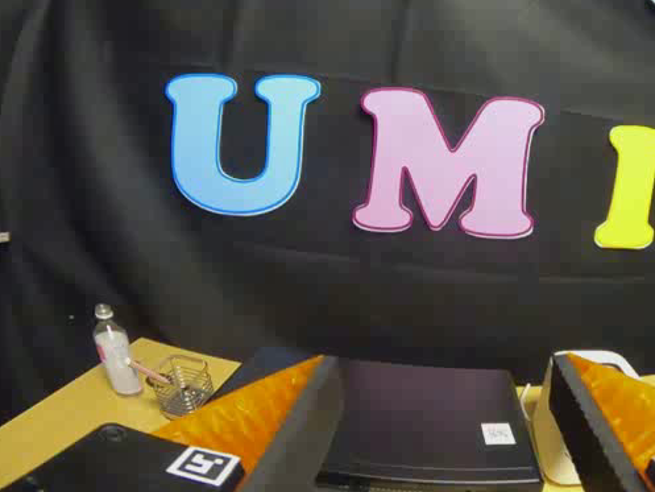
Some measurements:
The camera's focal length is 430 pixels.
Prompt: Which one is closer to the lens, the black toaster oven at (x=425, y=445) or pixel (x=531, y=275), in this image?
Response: the black toaster oven at (x=425, y=445)

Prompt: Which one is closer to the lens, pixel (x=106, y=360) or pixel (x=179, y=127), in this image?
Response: pixel (x=106, y=360)

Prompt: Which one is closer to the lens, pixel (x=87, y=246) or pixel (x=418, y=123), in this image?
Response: pixel (x=418, y=123)

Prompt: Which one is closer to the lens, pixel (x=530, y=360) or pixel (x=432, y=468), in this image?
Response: pixel (x=432, y=468)

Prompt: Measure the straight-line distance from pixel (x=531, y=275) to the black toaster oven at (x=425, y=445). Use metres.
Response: 0.543 m

